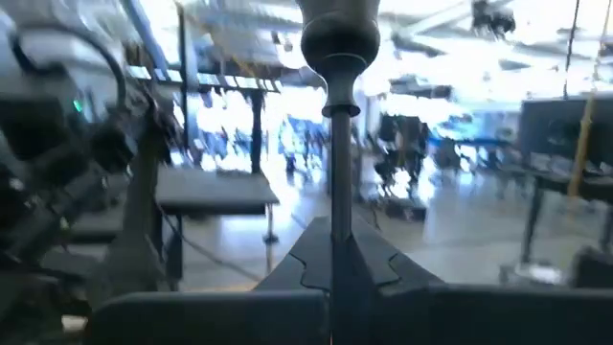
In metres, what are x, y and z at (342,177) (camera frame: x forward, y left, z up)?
(0.094, -0.012, -0.001)

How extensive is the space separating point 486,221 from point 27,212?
184.90 inches

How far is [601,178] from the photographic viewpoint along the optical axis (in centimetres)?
193.1

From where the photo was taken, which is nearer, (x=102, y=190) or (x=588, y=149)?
(x=102, y=190)

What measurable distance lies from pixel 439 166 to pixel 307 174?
213.3cm

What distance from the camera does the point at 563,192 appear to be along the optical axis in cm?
205.9

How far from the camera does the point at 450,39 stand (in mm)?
4598

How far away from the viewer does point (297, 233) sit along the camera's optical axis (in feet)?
10.939

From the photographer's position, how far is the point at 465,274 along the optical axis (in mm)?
2614

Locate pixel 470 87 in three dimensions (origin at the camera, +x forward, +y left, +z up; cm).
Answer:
(476.0, -257.7, 133.3)

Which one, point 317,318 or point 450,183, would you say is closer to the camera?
point 317,318

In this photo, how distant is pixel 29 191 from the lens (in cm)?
23.1

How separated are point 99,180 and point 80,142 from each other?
0.046 metres

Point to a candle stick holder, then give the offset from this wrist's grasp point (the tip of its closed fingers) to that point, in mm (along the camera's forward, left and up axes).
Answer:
[337,163], offset (-14, 0, 22)

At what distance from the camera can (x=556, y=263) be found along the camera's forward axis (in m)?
2.630

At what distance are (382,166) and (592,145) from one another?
2.768 meters

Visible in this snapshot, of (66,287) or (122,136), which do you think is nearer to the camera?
(66,287)

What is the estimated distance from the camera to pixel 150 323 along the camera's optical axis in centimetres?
3.5
